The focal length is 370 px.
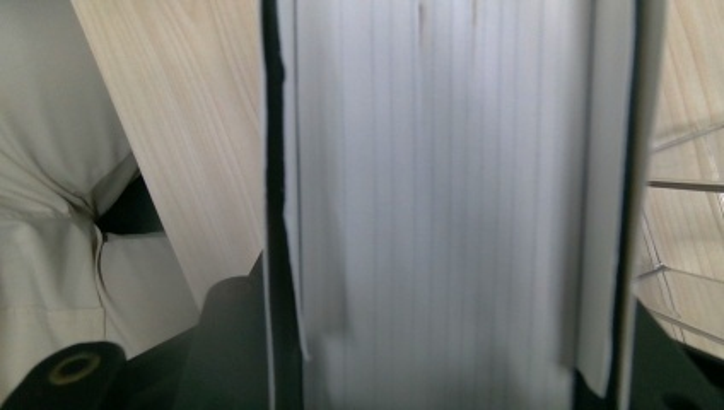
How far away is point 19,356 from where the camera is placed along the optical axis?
0.300m

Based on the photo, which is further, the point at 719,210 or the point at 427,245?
the point at 719,210

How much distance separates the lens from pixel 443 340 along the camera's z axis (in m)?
0.062

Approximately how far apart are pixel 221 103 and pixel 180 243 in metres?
0.098

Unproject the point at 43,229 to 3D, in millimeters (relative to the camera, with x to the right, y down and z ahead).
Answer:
(-273, 22, 316)

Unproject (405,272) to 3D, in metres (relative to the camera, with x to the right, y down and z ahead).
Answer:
(0.007, 0.011, 0.062)

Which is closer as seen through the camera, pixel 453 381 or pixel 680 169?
pixel 453 381

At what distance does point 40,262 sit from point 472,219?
380mm

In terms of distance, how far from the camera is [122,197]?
41.8cm

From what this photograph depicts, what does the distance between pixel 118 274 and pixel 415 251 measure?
36.9cm

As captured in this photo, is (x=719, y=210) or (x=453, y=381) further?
(x=719, y=210)

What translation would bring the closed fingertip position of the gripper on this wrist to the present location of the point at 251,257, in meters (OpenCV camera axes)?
(-0.083, 0.029, 0.139)

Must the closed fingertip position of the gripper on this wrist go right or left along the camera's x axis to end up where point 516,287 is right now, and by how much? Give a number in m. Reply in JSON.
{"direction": "right", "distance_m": 0.017}

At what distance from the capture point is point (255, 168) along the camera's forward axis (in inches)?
9.74

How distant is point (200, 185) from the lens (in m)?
0.247

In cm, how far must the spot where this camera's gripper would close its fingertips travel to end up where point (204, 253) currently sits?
18.2

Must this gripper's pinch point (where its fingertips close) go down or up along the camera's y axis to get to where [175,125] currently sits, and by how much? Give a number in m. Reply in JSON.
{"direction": "up", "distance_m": 0.059}

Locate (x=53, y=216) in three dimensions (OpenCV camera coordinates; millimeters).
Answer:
(-276, 10, 330)

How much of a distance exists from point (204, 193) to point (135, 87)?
0.082m

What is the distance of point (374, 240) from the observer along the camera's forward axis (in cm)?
6.1

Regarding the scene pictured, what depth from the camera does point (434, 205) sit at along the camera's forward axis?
0.199 ft

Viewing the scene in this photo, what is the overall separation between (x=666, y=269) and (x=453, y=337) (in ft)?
0.913

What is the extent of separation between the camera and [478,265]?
6.1cm

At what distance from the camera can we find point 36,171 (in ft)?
1.056
